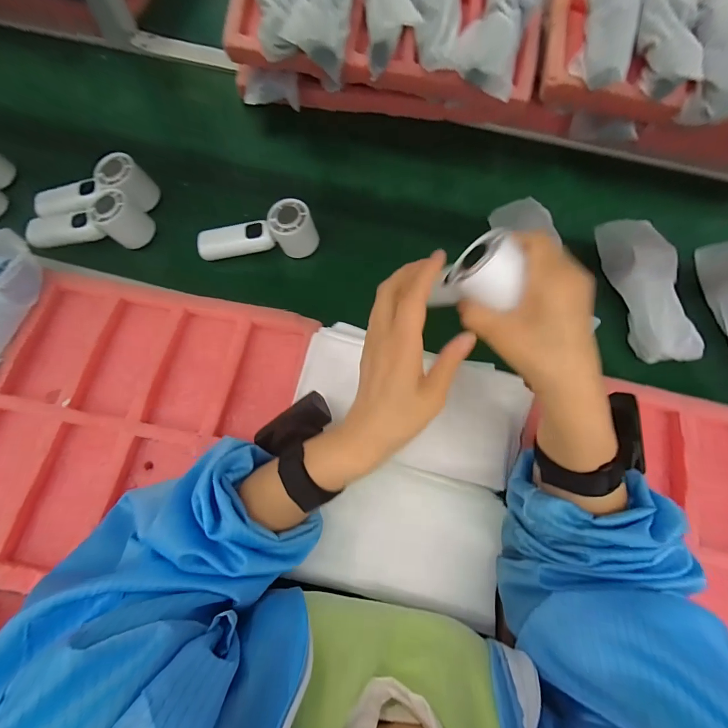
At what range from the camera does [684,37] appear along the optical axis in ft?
1.450

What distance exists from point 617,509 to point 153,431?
0.452 m

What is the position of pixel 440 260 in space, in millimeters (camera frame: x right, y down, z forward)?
(57, -77, 267)

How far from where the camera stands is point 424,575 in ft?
1.191

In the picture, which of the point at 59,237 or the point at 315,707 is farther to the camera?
the point at 59,237

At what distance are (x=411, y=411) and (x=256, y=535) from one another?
14.8cm

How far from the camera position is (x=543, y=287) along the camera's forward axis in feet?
0.818

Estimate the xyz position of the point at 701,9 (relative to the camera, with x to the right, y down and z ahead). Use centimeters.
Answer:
(44.6, -46.9, 47.4)

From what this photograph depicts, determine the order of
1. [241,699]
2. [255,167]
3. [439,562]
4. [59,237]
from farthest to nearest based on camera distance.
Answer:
[255,167] > [59,237] > [439,562] > [241,699]

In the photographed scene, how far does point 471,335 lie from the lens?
285 mm

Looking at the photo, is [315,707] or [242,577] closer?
[315,707]

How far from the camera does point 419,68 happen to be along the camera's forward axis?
0.484 m

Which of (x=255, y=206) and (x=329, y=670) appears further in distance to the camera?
(x=255, y=206)

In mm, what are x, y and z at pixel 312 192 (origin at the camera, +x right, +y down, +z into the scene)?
(-90, -298, 622)

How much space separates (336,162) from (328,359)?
0.407m

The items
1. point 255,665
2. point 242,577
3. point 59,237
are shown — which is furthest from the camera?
point 59,237

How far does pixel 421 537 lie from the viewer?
37.6 centimetres

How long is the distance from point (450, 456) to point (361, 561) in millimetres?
142

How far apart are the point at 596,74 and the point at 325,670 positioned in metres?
0.682

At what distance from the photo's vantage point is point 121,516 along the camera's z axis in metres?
0.308

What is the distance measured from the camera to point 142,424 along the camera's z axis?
1.303ft

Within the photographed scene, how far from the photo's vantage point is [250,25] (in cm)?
50.2

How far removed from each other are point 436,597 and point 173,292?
44.5cm
